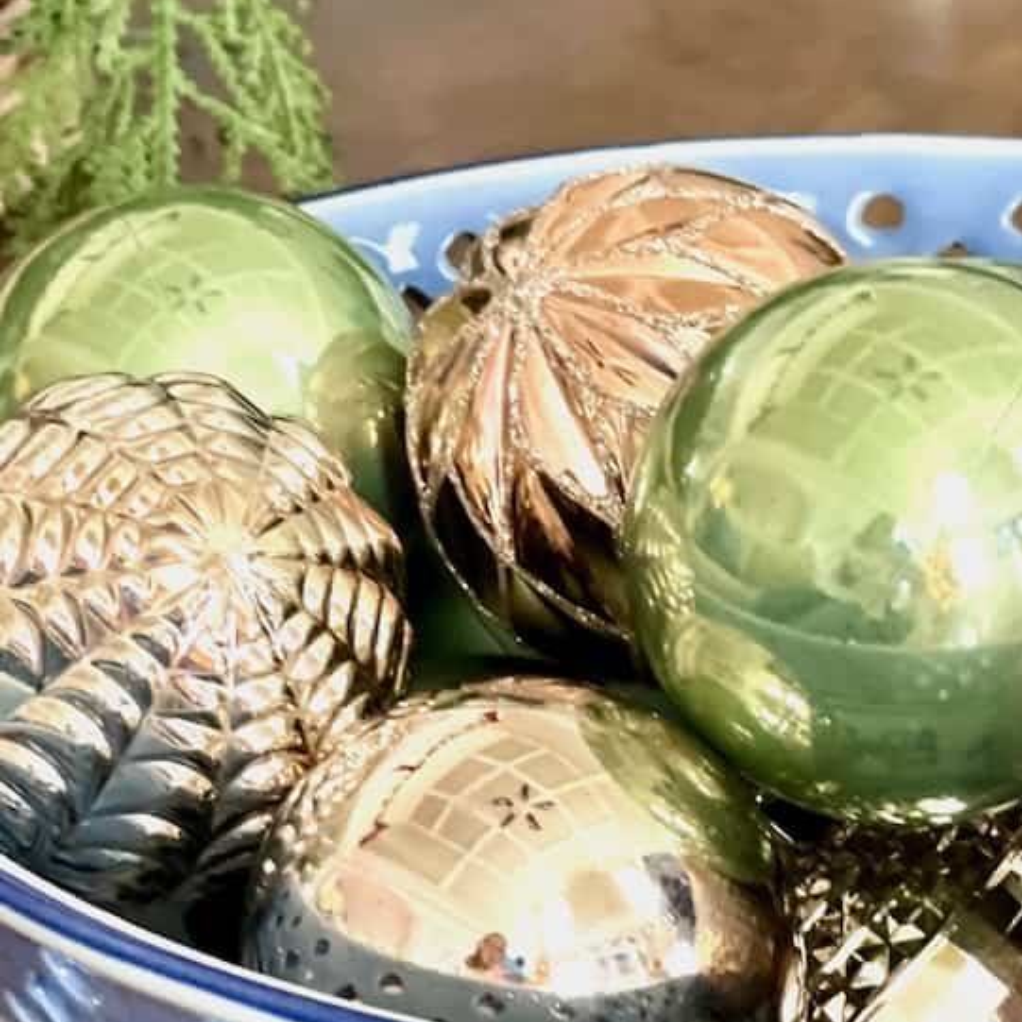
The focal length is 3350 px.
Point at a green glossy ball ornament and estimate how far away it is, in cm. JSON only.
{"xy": [900, 541], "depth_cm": 46.5}
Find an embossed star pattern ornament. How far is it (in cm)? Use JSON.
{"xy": [580, 376], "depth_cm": 53.8}
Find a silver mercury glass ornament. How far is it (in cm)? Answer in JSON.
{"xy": [533, 877], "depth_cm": 46.7}
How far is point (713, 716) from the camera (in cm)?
49.1
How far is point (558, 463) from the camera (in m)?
0.54
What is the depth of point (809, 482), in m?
0.47
